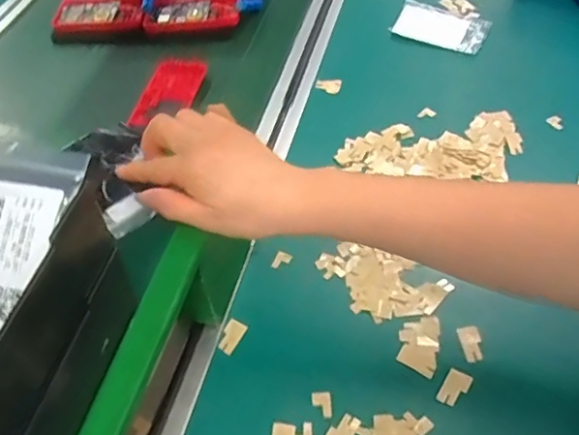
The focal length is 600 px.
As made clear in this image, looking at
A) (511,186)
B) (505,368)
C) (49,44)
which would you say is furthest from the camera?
(49,44)

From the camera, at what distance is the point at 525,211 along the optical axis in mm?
371

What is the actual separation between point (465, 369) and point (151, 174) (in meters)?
0.265

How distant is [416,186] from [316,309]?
0.152m

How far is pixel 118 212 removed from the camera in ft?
1.382

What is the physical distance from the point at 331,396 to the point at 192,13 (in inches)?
20.70

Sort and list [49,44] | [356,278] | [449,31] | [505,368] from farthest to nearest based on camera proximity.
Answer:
[49,44]
[449,31]
[356,278]
[505,368]

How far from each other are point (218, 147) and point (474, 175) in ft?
0.885

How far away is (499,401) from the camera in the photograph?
0.441 metres

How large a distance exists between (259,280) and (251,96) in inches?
12.74

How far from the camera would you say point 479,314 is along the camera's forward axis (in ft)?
1.575

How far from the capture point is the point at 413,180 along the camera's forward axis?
394 mm

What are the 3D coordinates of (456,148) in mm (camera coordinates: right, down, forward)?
(159, -66, 583)

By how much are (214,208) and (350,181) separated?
90 mm

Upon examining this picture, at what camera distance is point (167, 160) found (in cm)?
41.0

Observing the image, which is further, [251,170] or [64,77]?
[64,77]

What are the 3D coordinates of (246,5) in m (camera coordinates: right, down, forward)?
(-0.055, -0.269, 0.748)

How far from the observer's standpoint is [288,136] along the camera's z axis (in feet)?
2.059

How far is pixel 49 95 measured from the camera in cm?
78.5

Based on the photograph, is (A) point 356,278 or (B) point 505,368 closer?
(B) point 505,368

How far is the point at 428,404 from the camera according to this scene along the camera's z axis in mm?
438

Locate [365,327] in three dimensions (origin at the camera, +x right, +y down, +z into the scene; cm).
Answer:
(5.8, 8.5, 47.7)

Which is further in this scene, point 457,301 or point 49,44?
point 49,44
